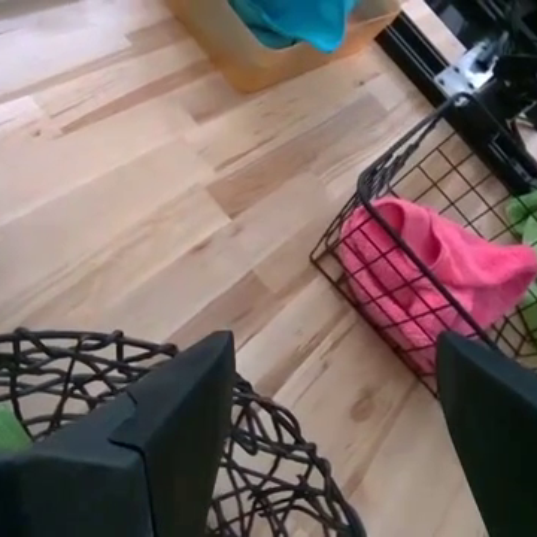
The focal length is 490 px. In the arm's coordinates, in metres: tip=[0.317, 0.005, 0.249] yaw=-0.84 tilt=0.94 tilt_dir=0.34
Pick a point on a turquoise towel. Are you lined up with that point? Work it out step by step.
Turquoise towel: pixel (321, 29)
Spot straight below the gripper: (130, 472)
Gap right in the image ≈ 0.101 m
Gap up in the image ≈ 0.398 m
Image right, in the arm's axes = (cos(yaw), sin(yaw)) = (cos(-0.84), sin(-0.84)) = (0.667, -0.745)
Image up, in the arm's axes = (-sin(yaw), cos(yaw)) = (0.745, 0.667)
Move = gap right × image right + gap up × image up = 0.101 × (0.667, -0.745) + 0.398 × (0.745, 0.667) = (0.364, 0.190) m
Goal = tip + move = (0.317, 0.005) + (0.364, 0.190) = (0.681, 0.195) m
Length of the move = √(0.364² + 0.190²) = 0.411 m
Lined up (within 0.02 m)? 0.411 ≥ 0.02, so no
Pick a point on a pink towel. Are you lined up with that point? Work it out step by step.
Pink towel: pixel (484, 270)
Spot straight below the gripper: (130, 472)
Gap right in the image ≈ 0.253 m
Gap up in the image ≈ 0.164 m
Image right, in the arm's axes = (cos(yaw), sin(yaw)) = (cos(-0.84), sin(-0.84)) = (0.667, -0.745)
Image up, in the arm's axes = (-sin(yaw), cos(yaw)) = (0.745, 0.667)
Move = gap right × image right + gap up × image up = 0.253 × (0.667, -0.745) + 0.164 × (0.745, 0.667) = (0.291, -0.079) m
Goal = tip + move = (0.317, 0.005) + (0.291, -0.079) = (0.608, -0.074) m
Length of the move = √(0.291² + (-0.079)²) = 0.302 m
Lined up (within 0.02 m)? 0.302 ≥ 0.02, so no
